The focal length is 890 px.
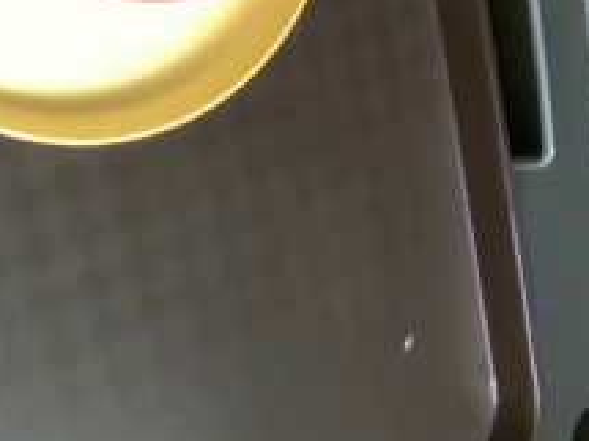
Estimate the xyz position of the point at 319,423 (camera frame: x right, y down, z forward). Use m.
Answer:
(0.008, 0.079, 0.364)

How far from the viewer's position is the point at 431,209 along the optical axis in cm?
38.2

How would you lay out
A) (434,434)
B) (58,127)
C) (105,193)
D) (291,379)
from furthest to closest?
(434,434) → (291,379) → (105,193) → (58,127)

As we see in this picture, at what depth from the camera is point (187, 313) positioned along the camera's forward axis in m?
0.32

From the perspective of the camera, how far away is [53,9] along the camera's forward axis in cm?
26.7

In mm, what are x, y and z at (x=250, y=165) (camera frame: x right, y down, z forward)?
(-17, -20, 327)

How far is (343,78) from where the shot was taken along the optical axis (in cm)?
34.6

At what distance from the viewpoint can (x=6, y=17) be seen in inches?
10.19

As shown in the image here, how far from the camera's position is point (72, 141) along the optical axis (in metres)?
0.26

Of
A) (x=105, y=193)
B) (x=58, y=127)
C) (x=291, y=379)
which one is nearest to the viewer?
(x=58, y=127)

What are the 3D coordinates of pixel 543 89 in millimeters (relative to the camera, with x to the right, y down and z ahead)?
(96, -52, 362)

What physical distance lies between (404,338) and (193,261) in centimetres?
11.0

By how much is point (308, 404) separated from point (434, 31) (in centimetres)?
15.8

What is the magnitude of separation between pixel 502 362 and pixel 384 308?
73mm

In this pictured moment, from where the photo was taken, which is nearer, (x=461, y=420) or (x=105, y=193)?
(x=105, y=193)

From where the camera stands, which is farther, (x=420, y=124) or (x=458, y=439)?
(x=458, y=439)

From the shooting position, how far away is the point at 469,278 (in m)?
0.40

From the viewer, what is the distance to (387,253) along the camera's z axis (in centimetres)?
37.2

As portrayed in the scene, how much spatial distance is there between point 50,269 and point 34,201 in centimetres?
2.3

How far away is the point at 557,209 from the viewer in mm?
380

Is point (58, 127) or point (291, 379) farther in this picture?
point (291, 379)

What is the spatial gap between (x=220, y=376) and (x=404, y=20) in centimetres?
15.7

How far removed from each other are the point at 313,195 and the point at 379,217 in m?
0.04
